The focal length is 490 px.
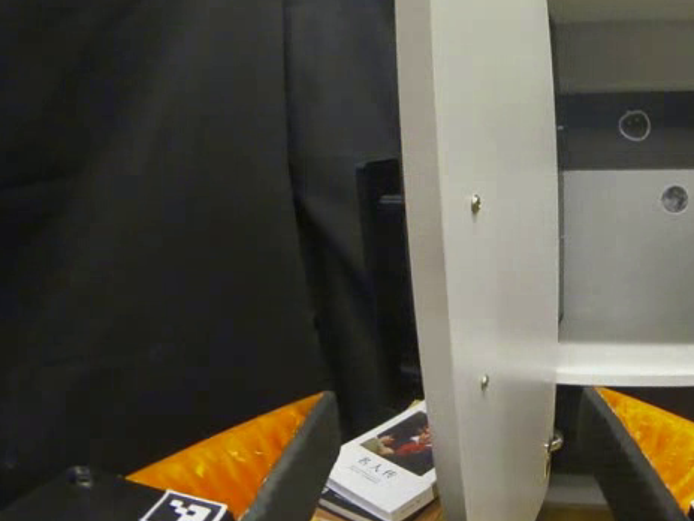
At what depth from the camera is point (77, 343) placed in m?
0.728

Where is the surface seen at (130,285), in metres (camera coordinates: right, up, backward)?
(-0.388, -0.062, -0.794)

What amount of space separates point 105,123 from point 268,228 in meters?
0.410

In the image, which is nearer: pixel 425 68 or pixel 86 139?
pixel 425 68

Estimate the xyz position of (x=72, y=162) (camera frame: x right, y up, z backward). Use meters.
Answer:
(-0.470, 0.156, -0.692)

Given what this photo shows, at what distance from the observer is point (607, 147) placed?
48.5 centimetres

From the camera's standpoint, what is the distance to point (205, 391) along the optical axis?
914 mm

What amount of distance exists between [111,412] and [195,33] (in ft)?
2.632

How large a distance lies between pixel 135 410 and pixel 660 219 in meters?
0.926

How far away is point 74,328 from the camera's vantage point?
28.48 inches

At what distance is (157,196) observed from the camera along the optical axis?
0.813 m

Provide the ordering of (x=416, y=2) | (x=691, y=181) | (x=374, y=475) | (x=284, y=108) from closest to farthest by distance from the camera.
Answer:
(x=416, y=2), (x=691, y=181), (x=374, y=475), (x=284, y=108)

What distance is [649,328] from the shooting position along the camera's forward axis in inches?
20.23

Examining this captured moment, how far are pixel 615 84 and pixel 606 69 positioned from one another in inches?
0.95

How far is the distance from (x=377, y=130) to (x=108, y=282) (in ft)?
1.931

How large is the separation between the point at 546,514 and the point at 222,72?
101.6cm

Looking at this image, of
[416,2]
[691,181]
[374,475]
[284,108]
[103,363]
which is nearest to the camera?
[416,2]

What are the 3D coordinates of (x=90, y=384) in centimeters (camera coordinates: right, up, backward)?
(-47.0, -26.1, -74.6)

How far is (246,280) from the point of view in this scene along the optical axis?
0.962 meters

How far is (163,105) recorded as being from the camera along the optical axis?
78.8 cm

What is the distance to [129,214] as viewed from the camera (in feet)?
2.553

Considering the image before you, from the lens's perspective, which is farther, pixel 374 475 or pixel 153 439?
pixel 153 439
